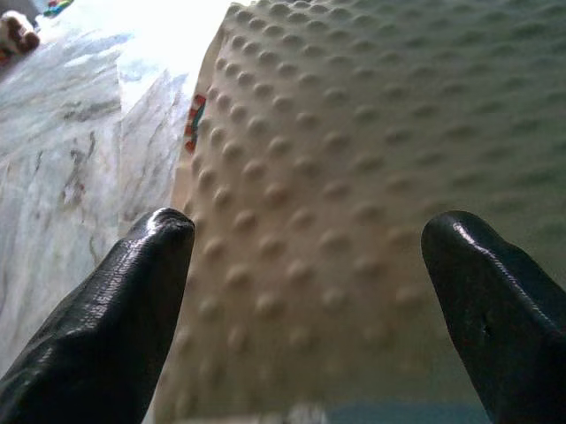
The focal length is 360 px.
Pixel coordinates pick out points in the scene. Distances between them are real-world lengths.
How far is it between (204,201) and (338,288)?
77mm

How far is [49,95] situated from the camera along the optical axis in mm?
1094

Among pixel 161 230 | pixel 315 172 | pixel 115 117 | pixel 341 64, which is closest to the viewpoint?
pixel 161 230

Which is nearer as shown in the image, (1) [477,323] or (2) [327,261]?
(1) [477,323]

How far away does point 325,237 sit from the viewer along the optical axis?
145mm

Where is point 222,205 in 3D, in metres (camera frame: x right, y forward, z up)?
(-0.030, 0.166, 0.004)

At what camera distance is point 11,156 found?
37.86 inches

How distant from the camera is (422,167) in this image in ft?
0.493

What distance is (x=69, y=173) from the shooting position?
88.0 cm

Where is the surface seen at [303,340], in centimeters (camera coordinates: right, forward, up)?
(0.6, 13.3, -4.7)

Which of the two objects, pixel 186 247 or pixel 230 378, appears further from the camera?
pixel 230 378

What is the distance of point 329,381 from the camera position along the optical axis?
0.132 meters

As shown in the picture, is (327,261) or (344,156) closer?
(327,261)

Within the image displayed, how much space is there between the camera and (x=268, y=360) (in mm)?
136

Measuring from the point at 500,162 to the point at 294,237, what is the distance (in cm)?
8.8

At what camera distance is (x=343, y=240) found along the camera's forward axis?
0.468ft

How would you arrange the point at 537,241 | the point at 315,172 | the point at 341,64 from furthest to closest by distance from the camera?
1. the point at 341,64
2. the point at 315,172
3. the point at 537,241

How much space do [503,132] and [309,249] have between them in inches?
3.74

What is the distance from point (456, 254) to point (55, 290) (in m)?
0.804

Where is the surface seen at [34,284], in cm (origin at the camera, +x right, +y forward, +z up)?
(-51.0, 72.1, -14.4)

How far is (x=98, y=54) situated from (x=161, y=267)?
136.3cm

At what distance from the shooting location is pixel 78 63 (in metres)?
1.171

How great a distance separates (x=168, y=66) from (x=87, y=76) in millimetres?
282
